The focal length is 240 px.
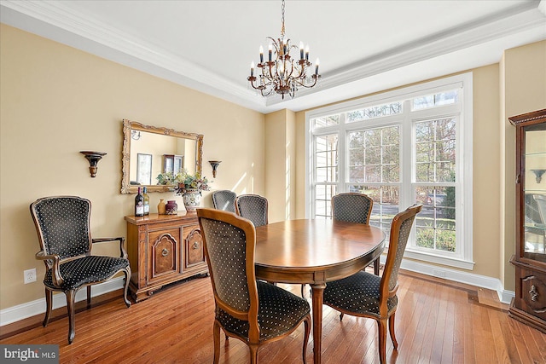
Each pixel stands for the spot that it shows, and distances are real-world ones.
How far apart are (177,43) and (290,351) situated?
10.6 feet

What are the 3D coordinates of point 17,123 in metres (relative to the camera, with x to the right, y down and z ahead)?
(-2.35, -0.54, 2.23)

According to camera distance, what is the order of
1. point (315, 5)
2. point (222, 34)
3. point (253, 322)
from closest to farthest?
point (253, 322) < point (315, 5) < point (222, 34)

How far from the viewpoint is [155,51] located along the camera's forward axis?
111 inches

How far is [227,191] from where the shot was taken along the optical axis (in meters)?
3.93

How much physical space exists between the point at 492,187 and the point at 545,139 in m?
0.78

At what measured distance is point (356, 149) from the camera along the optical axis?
4039 mm

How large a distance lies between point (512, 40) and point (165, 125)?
3949 millimetres

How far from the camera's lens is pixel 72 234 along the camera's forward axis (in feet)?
7.77

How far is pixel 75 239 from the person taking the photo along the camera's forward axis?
7.80 feet

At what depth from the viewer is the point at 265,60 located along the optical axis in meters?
2.95

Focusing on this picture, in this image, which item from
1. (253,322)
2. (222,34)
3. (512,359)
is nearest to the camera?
(253,322)

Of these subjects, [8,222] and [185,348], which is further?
[8,222]

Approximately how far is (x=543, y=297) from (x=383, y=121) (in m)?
2.57

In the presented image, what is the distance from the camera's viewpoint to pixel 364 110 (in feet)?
12.9

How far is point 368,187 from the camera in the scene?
3887 mm

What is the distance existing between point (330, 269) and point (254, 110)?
377 cm

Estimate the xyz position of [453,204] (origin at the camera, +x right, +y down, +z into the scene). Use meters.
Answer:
(2.35, 0.29, 3.16)

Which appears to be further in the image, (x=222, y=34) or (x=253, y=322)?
(x=222, y=34)

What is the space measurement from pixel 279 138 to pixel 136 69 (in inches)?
97.6

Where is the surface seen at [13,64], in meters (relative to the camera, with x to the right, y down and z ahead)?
(-2.37, -1.07, 2.21)

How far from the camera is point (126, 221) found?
2.89 metres
